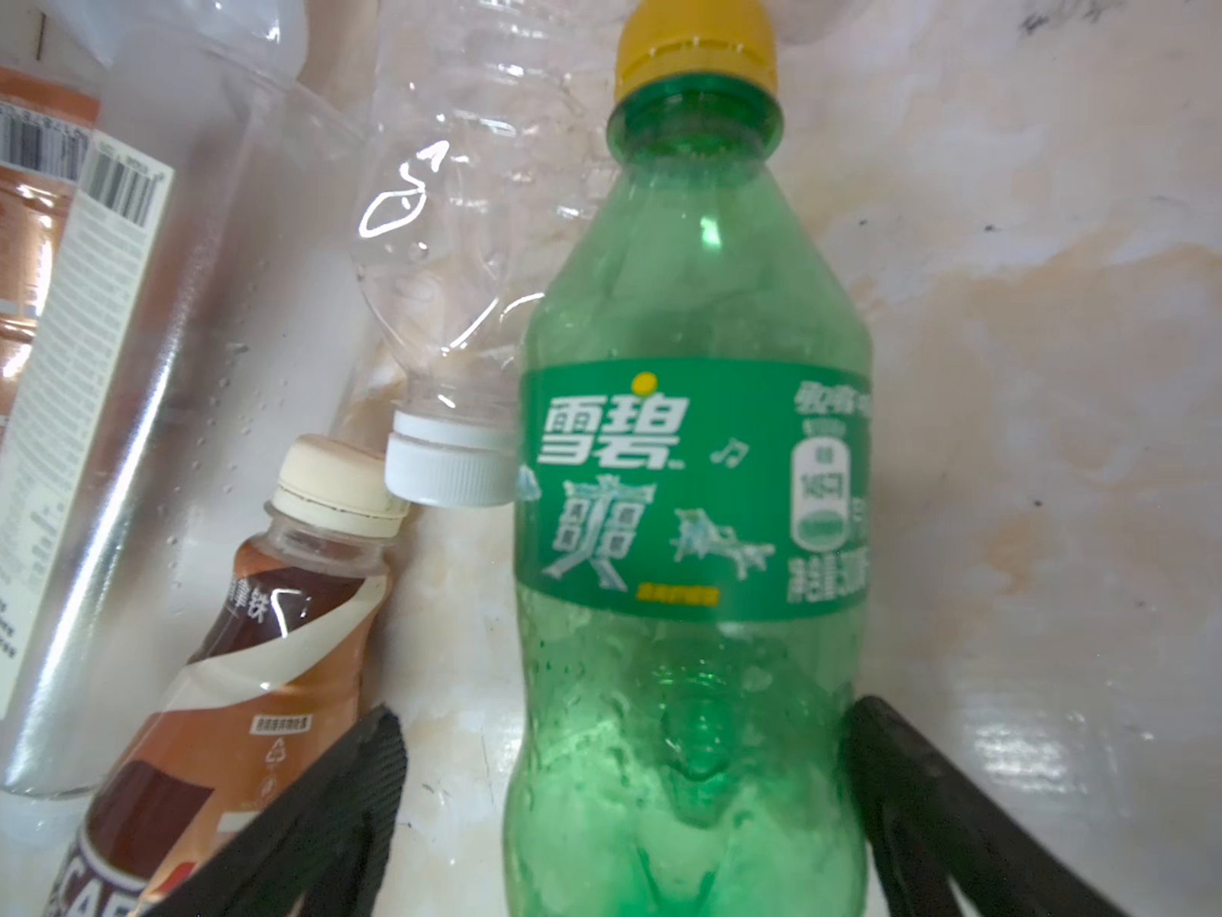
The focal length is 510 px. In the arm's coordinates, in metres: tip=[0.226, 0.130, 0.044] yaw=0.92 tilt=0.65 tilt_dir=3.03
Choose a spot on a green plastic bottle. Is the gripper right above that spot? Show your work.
Green plastic bottle: at (693, 476)
Where the gripper would land: (668, 665)
Error right in the image ≈ 0.020 m
Error up in the image ≈ 0.043 m
Image right, in the arm's axes = (cos(yaw), sin(yaw)) = (cos(0.92), sin(0.92)) = (0.606, 0.796)
Image up, in the arm's axes = (-sin(yaw), cos(yaw)) = (-0.796, 0.606)
Move = error right * image right + error up * image up = 0.020 * (0.606, 0.796) + 0.043 * (-0.796, 0.606) = (-0.022, 0.042) m
Goal = tip + move = (0.226, 0.130) + (-0.022, 0.042) = (0.204, 0.172) m
Length of the move = sqrt((-0.022)^2 + 0.042^2) = 0.047 m
Lined up (within 0.02 m)? 0.047 >= 0.02, so no
